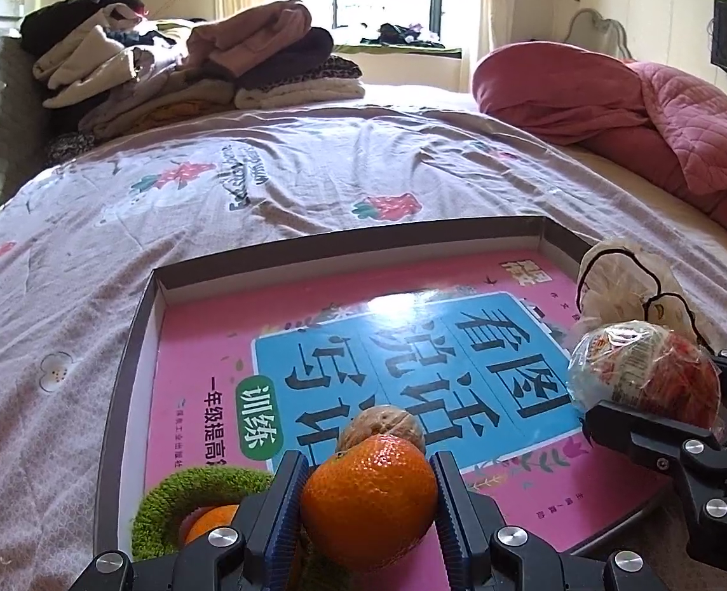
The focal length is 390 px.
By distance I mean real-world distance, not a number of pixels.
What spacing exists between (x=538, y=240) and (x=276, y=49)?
38.79 inches

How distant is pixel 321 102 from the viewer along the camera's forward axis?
105.4 centimetres

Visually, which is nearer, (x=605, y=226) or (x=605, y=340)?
(x=605, y=340)

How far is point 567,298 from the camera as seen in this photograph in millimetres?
249

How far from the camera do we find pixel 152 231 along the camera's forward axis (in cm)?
33.8

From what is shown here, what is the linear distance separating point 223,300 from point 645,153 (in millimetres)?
788

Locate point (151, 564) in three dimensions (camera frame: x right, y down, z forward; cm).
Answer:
(-4.7, 5.5, 6.1)

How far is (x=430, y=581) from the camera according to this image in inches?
4.18

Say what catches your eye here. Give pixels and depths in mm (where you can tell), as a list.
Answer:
- red quilt [664,116]: 561 mm
- green knitted ring [175,498]
- shallow cardboard tray [136,357]: 177 mm
- mauve printed sheet [28,279]
- blue panel [379,357]: 202 mm
- mandarin [368,509]: 85 mm

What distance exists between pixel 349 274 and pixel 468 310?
0.275ft

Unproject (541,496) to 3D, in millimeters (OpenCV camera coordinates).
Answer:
(73, 78, 131)

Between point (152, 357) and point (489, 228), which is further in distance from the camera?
point (489, 228)

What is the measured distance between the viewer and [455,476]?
94 millimetres

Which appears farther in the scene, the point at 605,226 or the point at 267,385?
the point at 605,226

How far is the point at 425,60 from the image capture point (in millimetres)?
2540

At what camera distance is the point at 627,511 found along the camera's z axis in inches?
4.71

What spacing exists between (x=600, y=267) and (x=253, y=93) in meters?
1.08

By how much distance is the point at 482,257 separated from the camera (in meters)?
0.29
